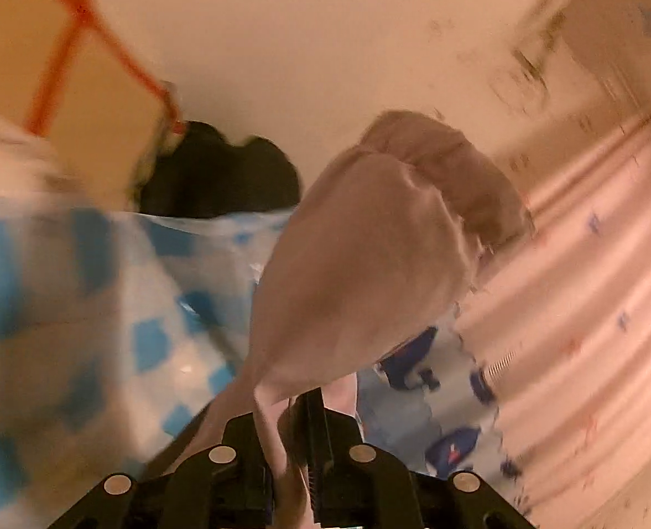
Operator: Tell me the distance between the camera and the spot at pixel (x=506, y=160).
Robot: 106.9 cm.
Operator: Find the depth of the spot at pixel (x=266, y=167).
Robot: 42.6 cm.
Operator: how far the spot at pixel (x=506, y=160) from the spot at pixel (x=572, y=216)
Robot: 30.2 cm.
